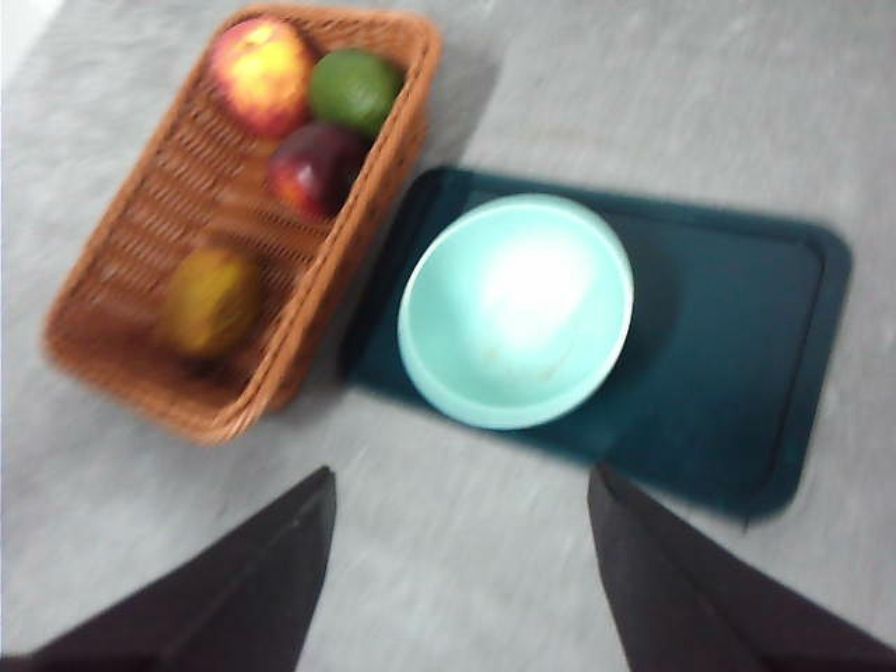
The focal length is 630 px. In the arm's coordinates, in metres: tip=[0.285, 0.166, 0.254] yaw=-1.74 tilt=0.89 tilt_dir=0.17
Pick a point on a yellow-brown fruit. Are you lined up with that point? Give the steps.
Yellow-brown fruit: pixel (212, 297)
Where the gripper would land, going straight down: (629, 582)
Offset right in the picture ≈ -0.227 m
Offset up in the picture ≈ 0.163 m
Picture right, in the arm's axes = (cos(yaw), sin(yaw)) = (cos(-1.74), sin(-1.74)) = (-0.168, -0.986)
Picture up, in the arm's axes = (-sin(yaw), cos(yaw)) = (0.986, -0.168)
Move = offset right × picture right + offset up × picture up = -0.227 × (-0.168, -0.986) + 0.163 × (0.986, -0.168) = (0.199, 0.196) m
Target = tip + move = (0.285, 0.166) + (0.199, 0.196) = (0.484, 0.362) m
Length of the move = √(0.199² + 0.196²) = 0.279 m
Lined up (within 0.02 m)? 0.279 ≥ 0.02, so no
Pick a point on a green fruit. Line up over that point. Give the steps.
Green fruit: pixel (353, 87)
Where the gripper would land, going straight down: (629, 582)
Offset right in the picture ≈ -0.133 m
Offset up in the picture ≈ 0.295 m
Picture right, in the arm's axes = (cos(yaw), sin(yaw)) = (cos(-1.74), sin(-1.74)) = (-0.168, -0.986)
Picture up, in the arm's axes = (-sin(yaw), cos(yaw)) = (0.986, -0.168)
Move = offset right × picture right + offset up × picture up = -0.133 × (-0.168, -0.986) + 0.295 × (0.986, -0.168) = (0.313, 0.082) m
Target = tip + move = (0.285, 0.166) + (0.313, 0.082) = (0.598, 0.248) m
Length of the move = √(0.313² + 0.082²) = 0.324 m
Lined up already (within 0.02 m)? 0.324 ≥ 0.02, so no
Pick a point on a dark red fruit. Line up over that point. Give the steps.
Dark red fruit: pixel (318, 167)
Where the gripper would land, going straight down: (629, 582)
Offset right in the picture ≈ -0.154 m
Offset up in the picture ≈ 0.238 m
Picture right, in the arm's axes = (cos(yaw), sin(yaw)) = (cos(-1.74), sin(-1.74)) = (-0.168, -0.986)
Picture up, in the arm's axes = (-sin(yaw), cos(yaw)) = (0.986, -0.168)
Move = offset right × picture right + offset up × picture up = -0.154 × (-0.168, -0.986) + 0.238 × (0.986, -0.168) = (0.261, 0.112) m
Target = tip + move = (0.285, 0.166) + (0.261, 0.112) = (0.546, 0.278) m
Length of the move = √(0.261² + 0.112²) = 0.284 m
Lined up already (within 0.02 m)? 0.284 ≥ 0.02, so no
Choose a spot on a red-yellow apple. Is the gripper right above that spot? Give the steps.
Red-yellow apple: pixel (262, 73)
Where the gripper would land, going straight down: (629, 582)
Offset right in the picture ≈ -0.199 m
Offset up in the picture ≈ 0.319 m
Picture right, in the arm's axes = (cos(yaw), sin(yaw)) = (cos(-1.74), sin(-1.74)) = (-0.168, -0.986)
Picture up, in the arm's axes = (-sin(yaw), cos(yaw)) = (0.986, -0.168)
Move = offset right × picture right + offset up × picture up = -0.199 × (-0.168, -0.986) + 0.319 × (0.986, -0.168) = (0.348, 0.143) m
Target = tip + move = (0.285, 0.166) + (0.348, 0.143) = (0.633, 0.309) m
Length of the move = √(0.348² + 0.143²) = 0.376 m
Lined up (within 0.02 m)? 0.376 ≥ 0.02, so no
